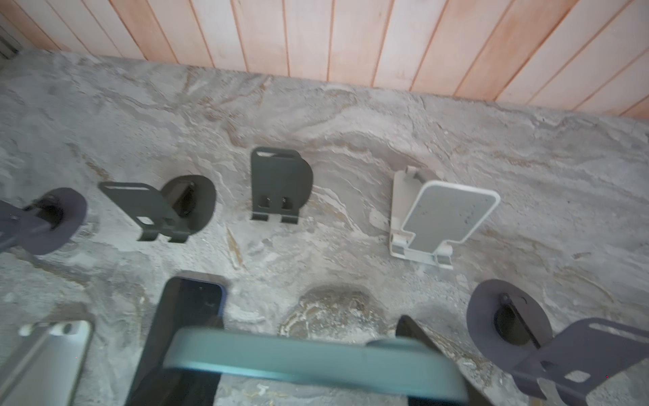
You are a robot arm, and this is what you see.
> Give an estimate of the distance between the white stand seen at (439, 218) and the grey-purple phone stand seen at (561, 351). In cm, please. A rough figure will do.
Looks like 12 centimetres.
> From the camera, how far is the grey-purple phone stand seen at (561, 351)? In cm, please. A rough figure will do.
It's roughly 17 centimetres from the lens.
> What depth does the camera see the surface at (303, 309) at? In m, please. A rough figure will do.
Roughly 0.25 metres.
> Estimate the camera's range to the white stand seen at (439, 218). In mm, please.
About 221 millimetres from the camera.
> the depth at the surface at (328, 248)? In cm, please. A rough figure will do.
28 centimetres.
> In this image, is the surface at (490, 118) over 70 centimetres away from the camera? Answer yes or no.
no
